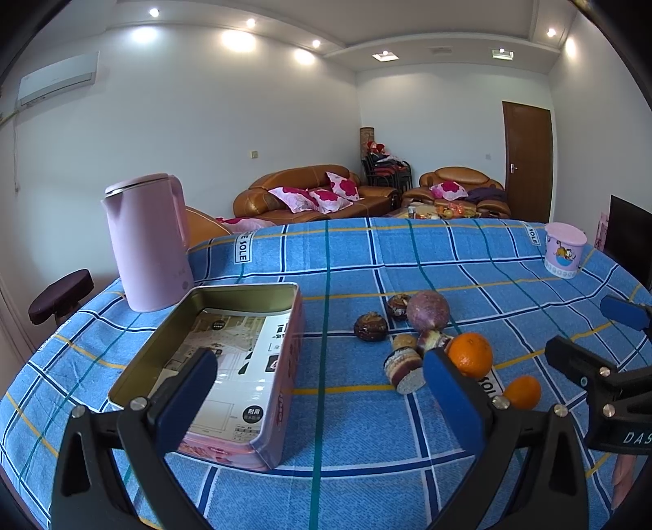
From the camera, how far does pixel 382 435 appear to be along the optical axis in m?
0.157

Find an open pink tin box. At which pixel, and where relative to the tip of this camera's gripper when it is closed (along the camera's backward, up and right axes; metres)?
(281, 391), offset (-0.041, -0.049, -0.027)

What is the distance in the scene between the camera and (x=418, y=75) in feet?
9.594

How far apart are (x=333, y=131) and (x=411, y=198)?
5.263 feet

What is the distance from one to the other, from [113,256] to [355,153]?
12.642 feet

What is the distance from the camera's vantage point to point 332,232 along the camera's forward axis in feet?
1.436

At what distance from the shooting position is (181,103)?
1630mm

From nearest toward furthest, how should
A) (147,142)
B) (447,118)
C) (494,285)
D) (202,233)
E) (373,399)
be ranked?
1. (373,399)
2. (494,285)
3. (202,233)
4. (147,142)
5. (447,118)

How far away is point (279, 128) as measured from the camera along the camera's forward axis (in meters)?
2.611

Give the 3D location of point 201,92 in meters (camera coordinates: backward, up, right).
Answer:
(-1.737, 1.839, -1.156)

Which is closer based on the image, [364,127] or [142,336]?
[142,336]

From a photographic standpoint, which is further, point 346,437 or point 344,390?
point 344,390

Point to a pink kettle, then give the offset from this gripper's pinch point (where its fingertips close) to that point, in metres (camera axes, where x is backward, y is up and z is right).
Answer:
[146, 244], offset (-0.181, 0.088, -0.261)

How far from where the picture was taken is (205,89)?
5.755ft

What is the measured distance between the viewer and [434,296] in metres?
0.242

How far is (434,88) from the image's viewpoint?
290.5cm

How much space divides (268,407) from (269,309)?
177 mm

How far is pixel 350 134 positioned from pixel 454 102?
6.317 ft

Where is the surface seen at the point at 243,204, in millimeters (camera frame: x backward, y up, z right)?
(-2318, 740, -748)
